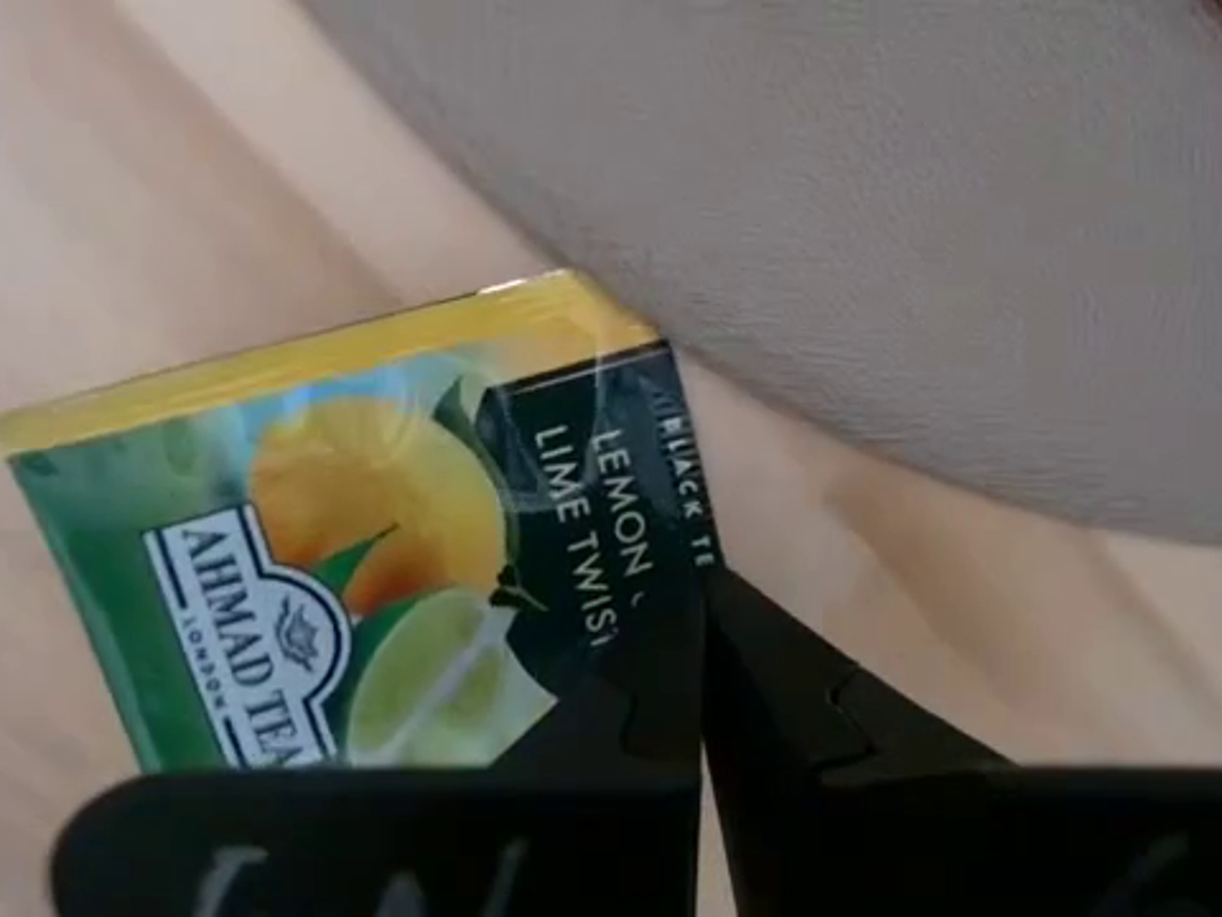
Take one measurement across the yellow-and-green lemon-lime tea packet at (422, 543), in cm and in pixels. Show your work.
True size ~ 7.6 cm
Opposite edges: (88, 628), (700, 473)
Apparent size = sqrt((700 - 88)**2 + (628 - 473)**2) = 631 px
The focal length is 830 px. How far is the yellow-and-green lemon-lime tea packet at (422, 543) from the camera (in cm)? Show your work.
Distance = focal length * true size / apparent size = 830 * 7.6 / 631 = 10.0 cm
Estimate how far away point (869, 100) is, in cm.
10.0
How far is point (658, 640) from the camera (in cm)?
8.1
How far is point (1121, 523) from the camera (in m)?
0.11
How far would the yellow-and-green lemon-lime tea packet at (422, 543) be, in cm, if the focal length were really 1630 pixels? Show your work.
Distance = focal length * true size / apparent size = 1630 * 7.6 / 631 = 19.6 cm
